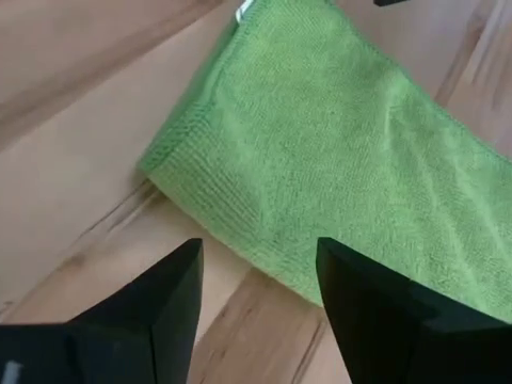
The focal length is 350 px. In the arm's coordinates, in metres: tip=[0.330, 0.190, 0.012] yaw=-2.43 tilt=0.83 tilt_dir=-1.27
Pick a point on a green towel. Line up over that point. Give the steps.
Green towel: at (306, 149)
Going straight down, the gripper lands at: (234, 263)
Error right in the image ≈ 0.036 m
Error up in the image ≈ 0.054 m
Image right, in the arm's axes = (cos(yaw), sin(yaw)) = (cos(-2.43), sin(-2.43)) = (-0.757, -0.653)
Image up, in the arm's axes = (-sin(yaw), cos(yaw)) = (0.653, -0.757)
Move = error right · image right + error up · image up = 0.036 · (-0.757, -0.653) + 0.054 · (0.653, -0.757) = (0.008, -0.064) m
New position = tip + move = (0.330, 0.190) + (0.008, -0.064) = (0.338, 0.126) m
Length of the move = √(0.008² + (-0.064)²) = 0.064 m
Lined up to begin with (within 0.02 m)? 0.064 ≥ 0.02, so no
